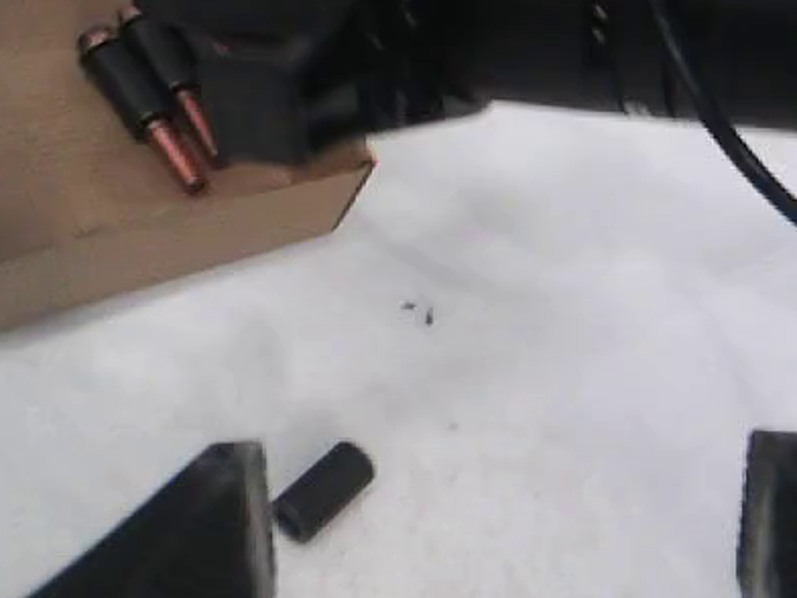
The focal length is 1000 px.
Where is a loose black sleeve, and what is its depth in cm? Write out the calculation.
Position in the image: (322, 491)
Edges: (305, 471), (340, 511)
Size in the image = sqrt((340 - 305)**2 + (511 - 471)**2) = 53 px
Physical size ~ 1.7 cm
Distance = focal length * physical size / size in the image = 1000 * 1.7 / 53 = 32.1 cm
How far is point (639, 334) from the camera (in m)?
0.440
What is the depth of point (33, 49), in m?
0.381
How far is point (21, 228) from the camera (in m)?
0.342
